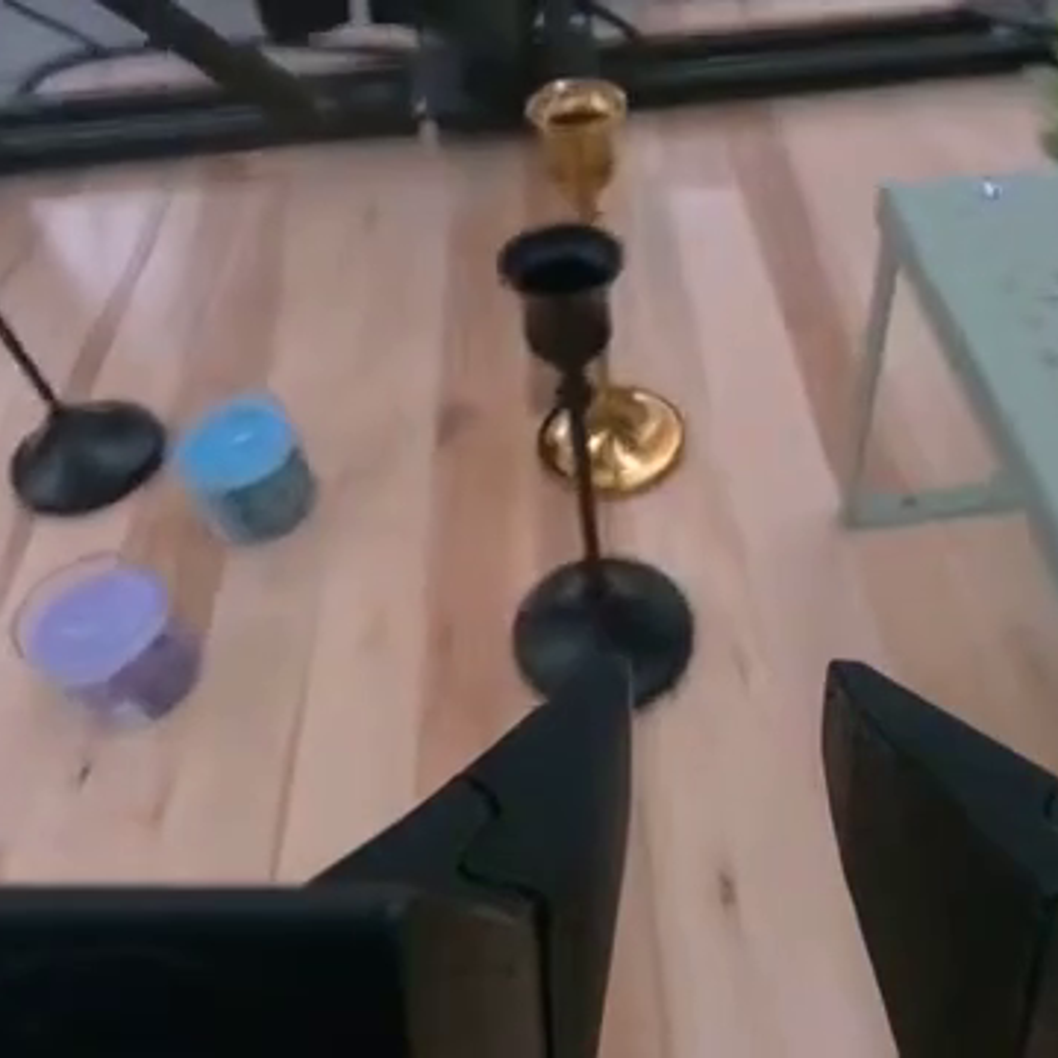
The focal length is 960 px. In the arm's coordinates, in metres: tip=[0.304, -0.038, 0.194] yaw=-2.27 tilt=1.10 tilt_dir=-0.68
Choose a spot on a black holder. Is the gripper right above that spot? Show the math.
Black holder: pixel (598, 601)
Going straight down, the gripper lands: below the picture
Error right in the picture ≈ -0.034 m
Error up in the picture ≈ 0.161 m
Picture right, in the arm's axes = (cos(yaw), sin(yaw)) = (cos(-2.27), sin(-2.27)) = (-0.644, -0.765)
Picture up, in the arm's axes = (-sin(yaw), cos(yaw)) = (0.765, -0.644)
Move = error right * picture right + error up * picture up = -0.034 * (-0.644, -0.765) + 0.161 * (0.765, -0.644) = (0.145, -0.078) m
New position = tip + move = (0.304, -0.038) + (0.145, -0.078) = (0.449, -0.116) m
Length of the move = sqrt(0.145^2 + (-0.078)^2) = 0.165 m
Lined up (within 0.02 m)? 0.165 >= 0.02, so no
